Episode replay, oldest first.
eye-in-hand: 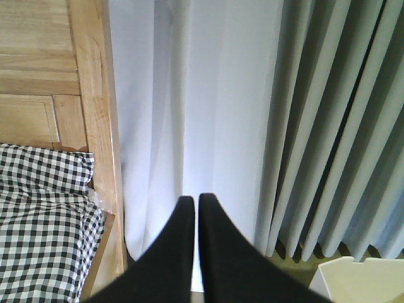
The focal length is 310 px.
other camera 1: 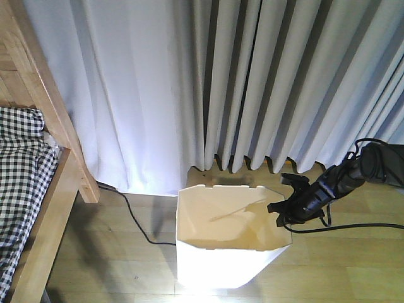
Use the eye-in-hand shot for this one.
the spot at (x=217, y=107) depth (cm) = 82.6
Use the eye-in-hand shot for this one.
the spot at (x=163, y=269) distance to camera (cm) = 7.2
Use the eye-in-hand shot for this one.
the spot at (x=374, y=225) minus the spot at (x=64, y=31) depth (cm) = 51.5
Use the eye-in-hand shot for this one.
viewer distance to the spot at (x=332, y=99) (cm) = 94.3
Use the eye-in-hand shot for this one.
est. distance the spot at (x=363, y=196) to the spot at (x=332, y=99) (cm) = 44.9
